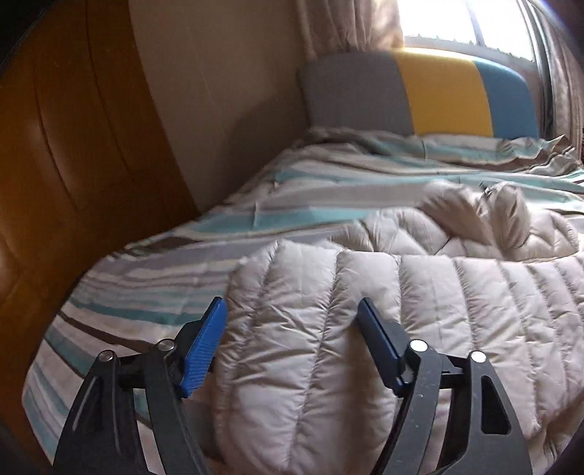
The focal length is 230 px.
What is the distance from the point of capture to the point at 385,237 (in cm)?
20.8

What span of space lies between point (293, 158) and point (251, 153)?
69.4 cm

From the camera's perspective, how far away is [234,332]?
0.12 m

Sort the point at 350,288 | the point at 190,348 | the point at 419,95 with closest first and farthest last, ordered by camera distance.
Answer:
1. the point at 190,348
2. the point at 350,288
3. the point at 419,95

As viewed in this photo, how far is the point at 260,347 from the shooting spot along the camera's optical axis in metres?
0.11

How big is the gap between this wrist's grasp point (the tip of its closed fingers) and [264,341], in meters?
0.03

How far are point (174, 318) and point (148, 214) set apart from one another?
113.4cm

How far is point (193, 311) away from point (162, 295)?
0.260 feet

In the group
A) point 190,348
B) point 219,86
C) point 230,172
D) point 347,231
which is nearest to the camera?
point 190,348

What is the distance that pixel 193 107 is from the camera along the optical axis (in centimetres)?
106.5

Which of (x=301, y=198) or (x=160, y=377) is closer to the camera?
(x=160, y=377)

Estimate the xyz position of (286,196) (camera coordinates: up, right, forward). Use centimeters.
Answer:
(9.5, -1.2, 44.7)

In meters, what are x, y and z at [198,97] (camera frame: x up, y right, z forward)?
(0.847, -0.547, 1.019)

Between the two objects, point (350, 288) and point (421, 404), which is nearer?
point (421, 404)

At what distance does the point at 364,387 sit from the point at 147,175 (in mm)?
1411

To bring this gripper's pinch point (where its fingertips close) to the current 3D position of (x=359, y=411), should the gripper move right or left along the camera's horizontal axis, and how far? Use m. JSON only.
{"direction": "right", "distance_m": 0.031}

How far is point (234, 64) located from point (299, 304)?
1.26m

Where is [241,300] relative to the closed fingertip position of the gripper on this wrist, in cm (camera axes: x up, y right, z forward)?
(0.1, -3.1, 0.0)

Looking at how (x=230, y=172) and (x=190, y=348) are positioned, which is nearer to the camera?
(x=190, y=348)

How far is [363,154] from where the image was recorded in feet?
1.97

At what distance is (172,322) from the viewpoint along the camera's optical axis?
0.24 metres

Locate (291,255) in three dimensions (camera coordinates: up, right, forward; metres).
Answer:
(-0.007, -0.001, 0.149)

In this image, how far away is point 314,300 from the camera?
12.3 cm

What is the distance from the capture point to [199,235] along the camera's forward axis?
42.1 cm

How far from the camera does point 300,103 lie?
37.82 inches

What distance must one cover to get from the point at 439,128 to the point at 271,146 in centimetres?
85.9

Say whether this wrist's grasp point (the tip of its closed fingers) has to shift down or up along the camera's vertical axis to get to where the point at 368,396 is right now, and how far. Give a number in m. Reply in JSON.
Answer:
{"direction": "down", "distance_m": 0.036}
